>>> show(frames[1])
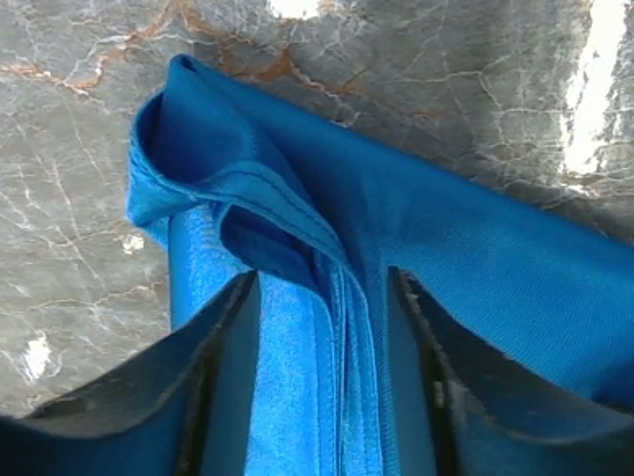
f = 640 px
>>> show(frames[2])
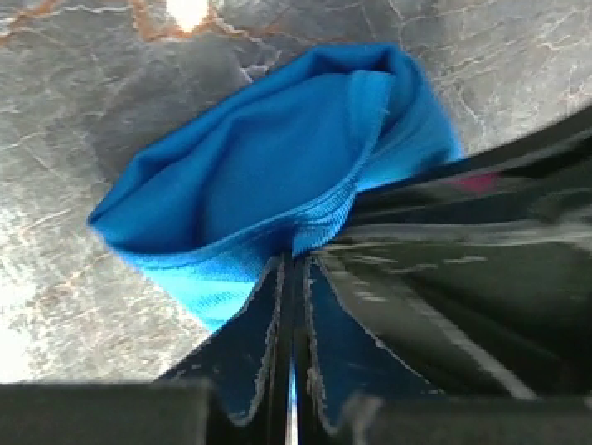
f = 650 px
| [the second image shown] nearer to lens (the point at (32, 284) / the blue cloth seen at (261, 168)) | the blue cloth seen at (261, 168) |
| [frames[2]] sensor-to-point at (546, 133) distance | 13.6 cm |
